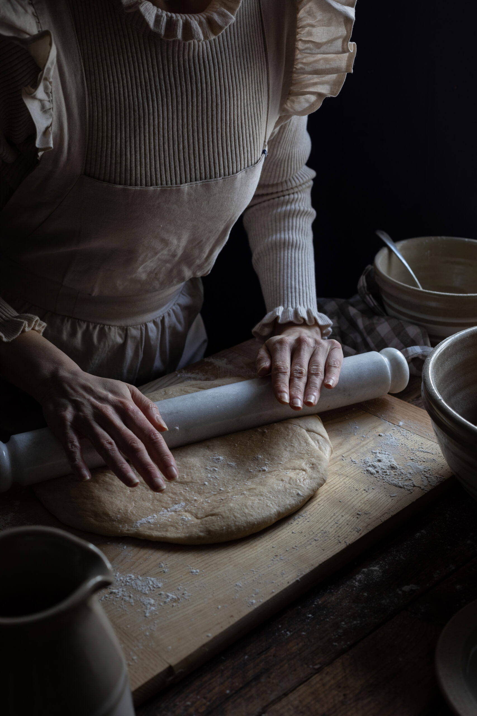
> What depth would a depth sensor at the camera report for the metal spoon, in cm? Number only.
109.5
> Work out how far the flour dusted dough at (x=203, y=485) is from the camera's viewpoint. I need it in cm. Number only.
81.4
